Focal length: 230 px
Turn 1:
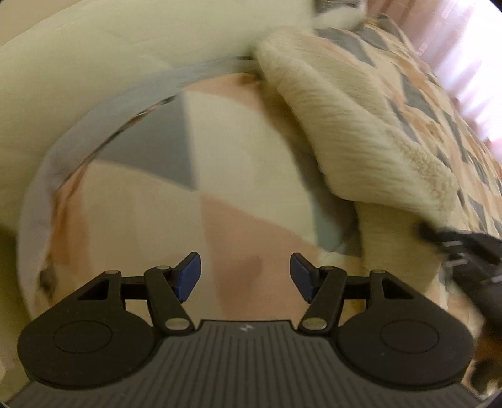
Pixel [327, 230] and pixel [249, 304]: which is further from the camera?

Pixel [327, 230]

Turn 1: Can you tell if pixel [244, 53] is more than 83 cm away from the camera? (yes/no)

No

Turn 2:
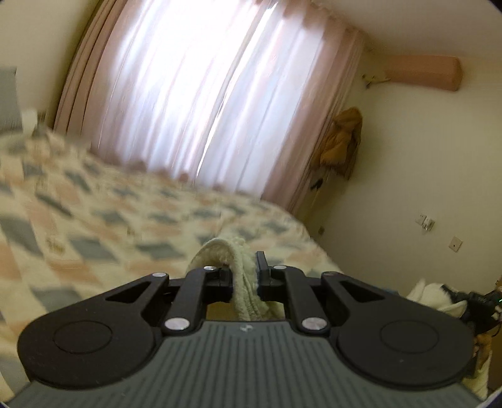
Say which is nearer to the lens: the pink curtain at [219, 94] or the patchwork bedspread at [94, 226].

The patchwork bedspread

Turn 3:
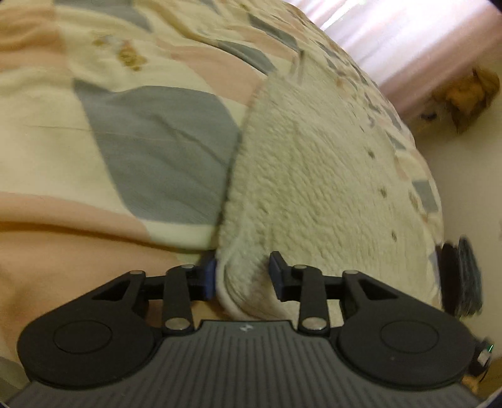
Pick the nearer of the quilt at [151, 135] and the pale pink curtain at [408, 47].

The quilt

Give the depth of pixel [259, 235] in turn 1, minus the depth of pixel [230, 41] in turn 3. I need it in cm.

-9.7 cm

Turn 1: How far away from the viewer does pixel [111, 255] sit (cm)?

Around 18.7 cm

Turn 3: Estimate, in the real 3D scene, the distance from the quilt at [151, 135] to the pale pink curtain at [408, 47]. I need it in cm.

Around 212.5 cm

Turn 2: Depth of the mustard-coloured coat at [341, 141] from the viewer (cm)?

Around 204.6 cm

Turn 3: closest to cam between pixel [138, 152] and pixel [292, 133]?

Pixel [138, 152]

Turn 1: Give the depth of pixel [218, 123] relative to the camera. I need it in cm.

Around 23.7 cm

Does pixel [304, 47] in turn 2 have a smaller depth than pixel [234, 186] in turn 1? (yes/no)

No

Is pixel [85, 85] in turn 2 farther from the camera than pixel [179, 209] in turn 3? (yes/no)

Yes

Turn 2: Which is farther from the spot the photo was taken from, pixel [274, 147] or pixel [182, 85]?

Pixel [274, 147]

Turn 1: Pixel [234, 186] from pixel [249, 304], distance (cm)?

Around 10.8 cm

